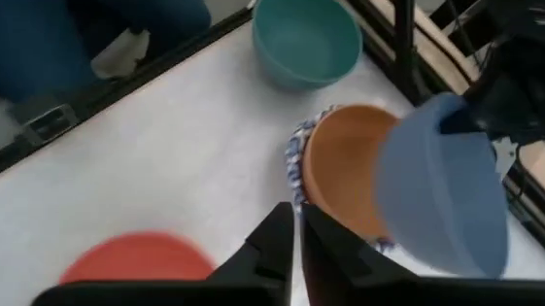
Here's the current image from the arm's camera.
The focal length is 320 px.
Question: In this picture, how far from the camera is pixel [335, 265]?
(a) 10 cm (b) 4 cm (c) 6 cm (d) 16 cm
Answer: c

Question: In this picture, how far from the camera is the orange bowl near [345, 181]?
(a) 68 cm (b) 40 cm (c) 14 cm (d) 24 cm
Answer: b

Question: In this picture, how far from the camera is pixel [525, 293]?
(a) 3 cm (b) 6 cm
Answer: a

